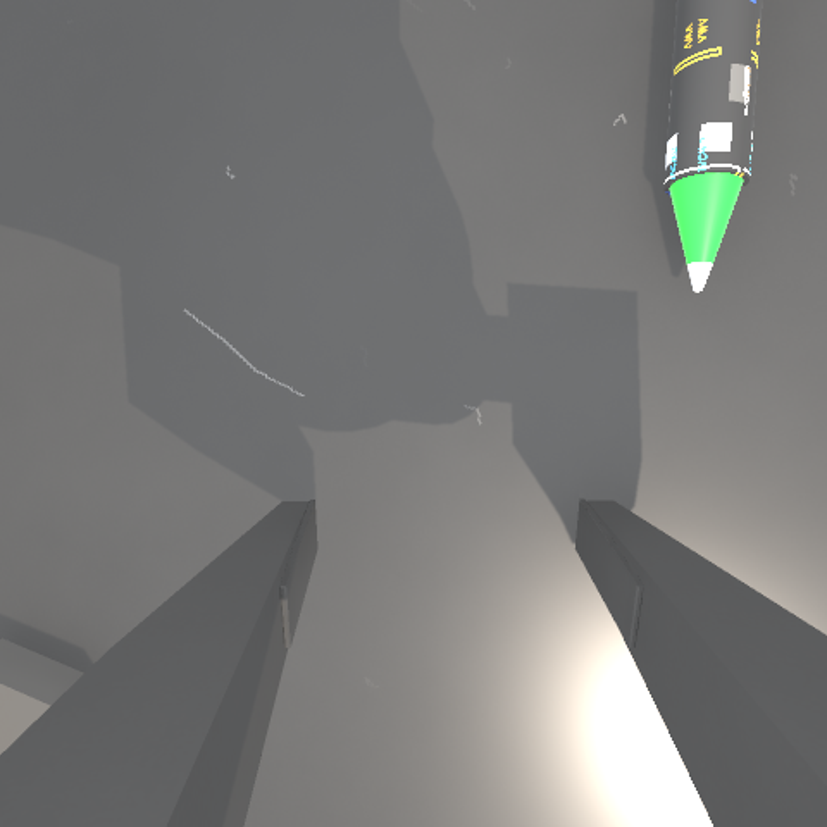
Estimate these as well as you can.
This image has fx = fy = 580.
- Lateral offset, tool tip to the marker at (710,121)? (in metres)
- The arm's lateral step to align the jaws with the marker at (710,121) is 0.054 m right.
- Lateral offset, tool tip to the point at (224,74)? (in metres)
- The arm's lateral step to align the jaws with the point at (224,74) is 0.060 m left.
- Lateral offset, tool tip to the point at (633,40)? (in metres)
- The arm's lateral step to align the jaws with the point at (633,40) is 0.045 m right.
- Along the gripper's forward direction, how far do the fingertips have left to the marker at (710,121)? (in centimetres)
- In the pointing direction, the distance still to close between the jaws and the marker at (710,121) is 0.8 cm.
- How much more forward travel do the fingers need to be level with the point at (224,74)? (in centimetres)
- The remaining forward travel before the fingers are even with the point at (224,74) is 5.2 cm.
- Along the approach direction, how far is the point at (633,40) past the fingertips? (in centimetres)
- In the gripper's forward direction, the gap from the tips to the point at (633,40) measures 3.4 cm.
